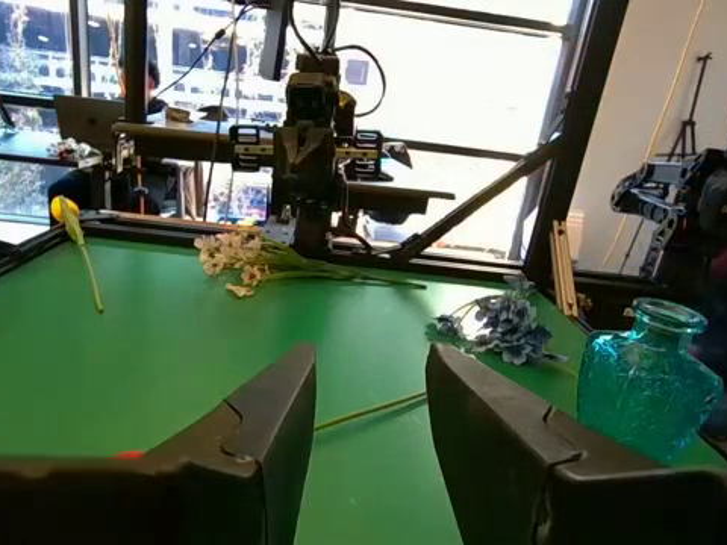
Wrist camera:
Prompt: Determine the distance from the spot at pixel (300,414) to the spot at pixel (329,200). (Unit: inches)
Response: Roughly 25.4 inches.

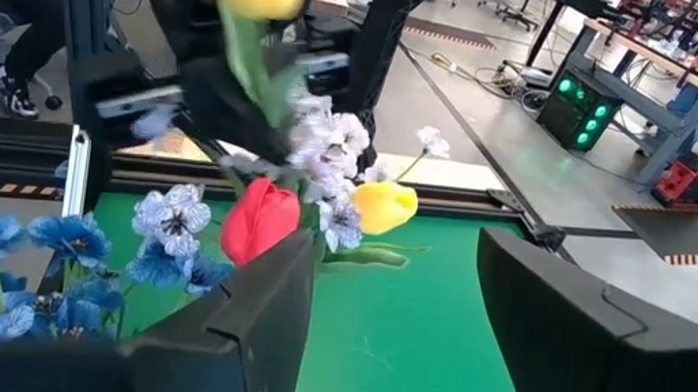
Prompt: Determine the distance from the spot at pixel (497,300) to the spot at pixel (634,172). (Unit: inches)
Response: Roughly 156.7 inches.

